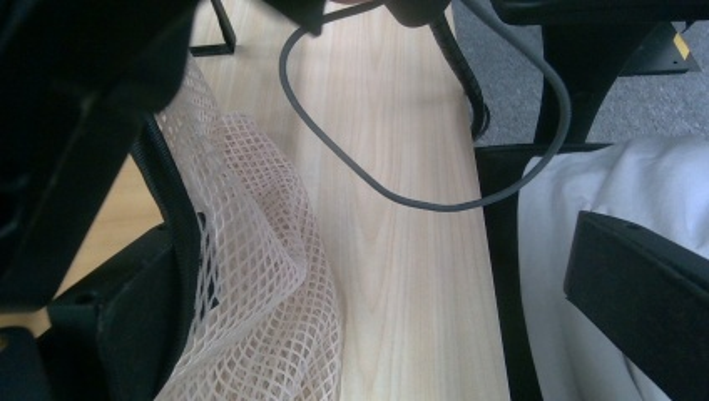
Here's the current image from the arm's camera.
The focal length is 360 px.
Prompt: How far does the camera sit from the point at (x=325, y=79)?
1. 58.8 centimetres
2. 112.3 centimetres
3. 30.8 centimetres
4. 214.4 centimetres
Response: 3

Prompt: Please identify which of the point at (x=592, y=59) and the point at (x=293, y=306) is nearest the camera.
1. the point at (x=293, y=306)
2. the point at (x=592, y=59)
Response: 1

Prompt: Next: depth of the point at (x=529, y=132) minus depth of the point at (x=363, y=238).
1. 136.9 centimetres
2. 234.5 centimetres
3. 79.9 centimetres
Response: 3

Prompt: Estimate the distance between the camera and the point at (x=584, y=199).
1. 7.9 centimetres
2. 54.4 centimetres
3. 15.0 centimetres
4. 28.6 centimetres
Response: 4

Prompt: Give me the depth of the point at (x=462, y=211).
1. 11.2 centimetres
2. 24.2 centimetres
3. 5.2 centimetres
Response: 2

